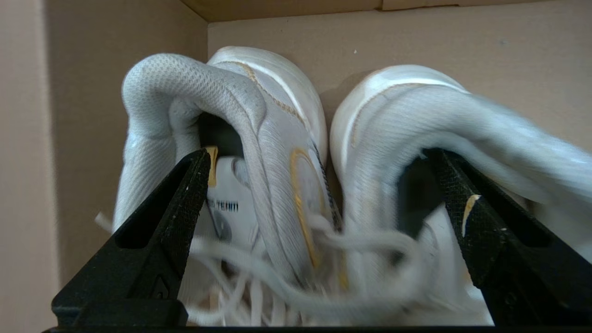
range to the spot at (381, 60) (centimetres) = 19.9
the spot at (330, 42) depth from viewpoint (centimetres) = 20.6
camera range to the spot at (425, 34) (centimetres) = 19.2
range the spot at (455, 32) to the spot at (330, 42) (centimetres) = 8.0
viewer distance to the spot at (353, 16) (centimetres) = 20.1
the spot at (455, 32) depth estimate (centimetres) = 18.9
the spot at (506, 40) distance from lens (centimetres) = 18.3
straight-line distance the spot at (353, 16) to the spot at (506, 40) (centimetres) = 9.7
